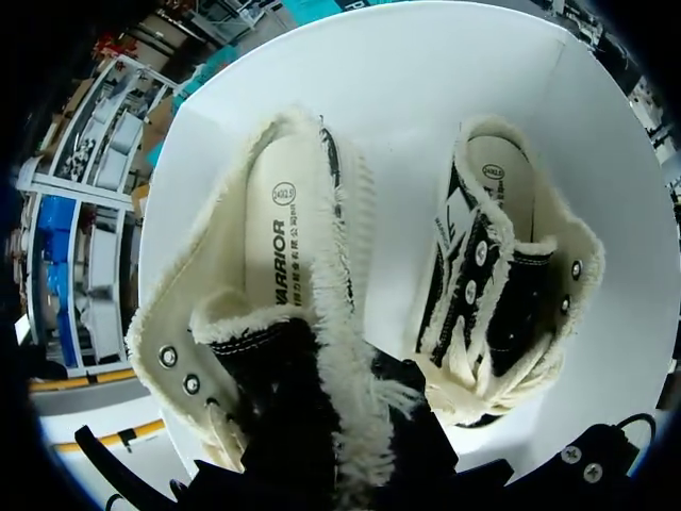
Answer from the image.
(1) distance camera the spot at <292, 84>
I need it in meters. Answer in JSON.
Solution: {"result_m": 0.129}
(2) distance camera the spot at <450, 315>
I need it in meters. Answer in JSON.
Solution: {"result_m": 0.111}
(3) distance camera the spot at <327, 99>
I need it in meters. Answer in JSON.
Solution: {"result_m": 0.151}
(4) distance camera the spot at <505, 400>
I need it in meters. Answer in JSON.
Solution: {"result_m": 0.081}
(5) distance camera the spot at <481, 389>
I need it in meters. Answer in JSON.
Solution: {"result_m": 0.083}
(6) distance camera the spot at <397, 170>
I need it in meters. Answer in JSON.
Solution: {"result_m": 0.189}
